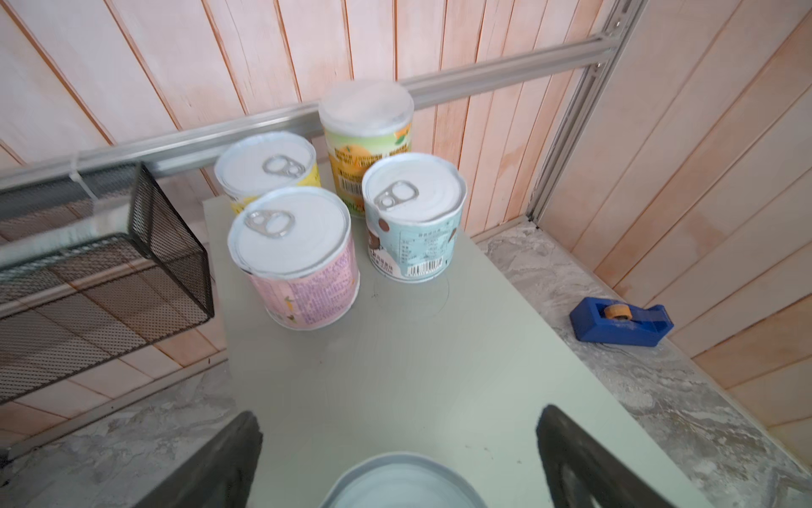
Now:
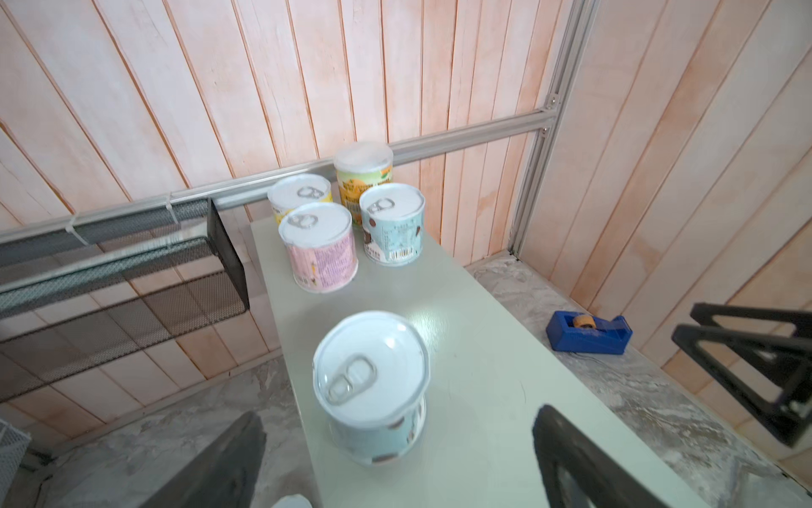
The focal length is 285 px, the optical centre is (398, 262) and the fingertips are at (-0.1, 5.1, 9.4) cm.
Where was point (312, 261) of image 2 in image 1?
[287, 297]
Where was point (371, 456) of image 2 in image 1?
out of view
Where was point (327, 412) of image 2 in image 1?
out of view
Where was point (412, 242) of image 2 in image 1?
[442, 251]
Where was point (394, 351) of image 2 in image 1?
out of view
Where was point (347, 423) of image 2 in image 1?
out of view
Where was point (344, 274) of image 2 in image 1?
[339, 304]
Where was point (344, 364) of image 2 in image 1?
out of view
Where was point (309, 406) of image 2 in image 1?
out of view
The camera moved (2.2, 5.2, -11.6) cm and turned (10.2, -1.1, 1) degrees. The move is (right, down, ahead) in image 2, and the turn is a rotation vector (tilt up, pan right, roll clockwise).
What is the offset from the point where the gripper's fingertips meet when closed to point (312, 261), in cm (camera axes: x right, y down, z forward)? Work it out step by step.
Same point in image 1: (287, 297)
Lens distortion: small
Without the rotation = (287, 297) rotated by (-10.2, 1.1, -1) degrees = (290, 352)
Parallax in y = 352 - 261 = 91 px
Pixels from centre = 352 - 262 = 90 px
Depth = (focal length * move down - pixels from centre * move ahead) / parallax = (285 * 5.2 - 90 * (-11.6)) / 91 = (1482 - (-1044)) / 91 = 2526 / 91 = 27.8 cm
Right of the camera = (x - centre x) * depth / focal length = (312 - 398) * 27.8 / 285 = -8.4 cm
Down from the camera = (y - centre y) * depth / focal length = (261 - 262) * 27.8 / 285 = -0.1 cm
Offset = (right, down, depth) - fingertips = (-8.4, -0.1, 27.8) - (-0.1, 5.1, 9.4) = (-8.3, -5.2, 18.4) cm
If I closed now, would that point be between the fingertips? no
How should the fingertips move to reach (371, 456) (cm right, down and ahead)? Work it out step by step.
Same point in image 1: out of view, so can't triangulate
Depth by eye ≈ 18.9 cm
Right of the camera ≈ -1.8 cm
Down from the camera ≈ 12.0 cm
Offset = (right, down, depth) - fingertips = (-1.8, 12.0, 18.9) - (-0.1, 5.1, 9.4) = (-1.7, 6.9, 9.5) cm
If I closed now, would that point be between the fingertips? no
